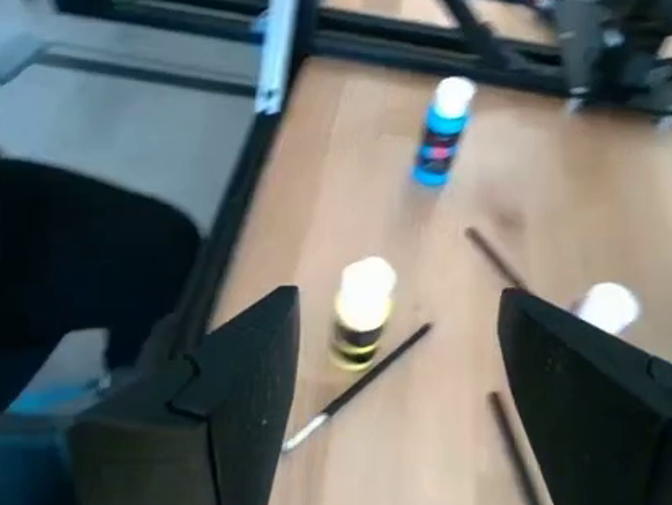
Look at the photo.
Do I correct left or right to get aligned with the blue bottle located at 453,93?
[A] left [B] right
B
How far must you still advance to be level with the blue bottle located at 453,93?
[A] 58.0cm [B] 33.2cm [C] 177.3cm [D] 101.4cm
B
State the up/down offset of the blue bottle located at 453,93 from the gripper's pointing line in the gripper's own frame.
0.3cm up
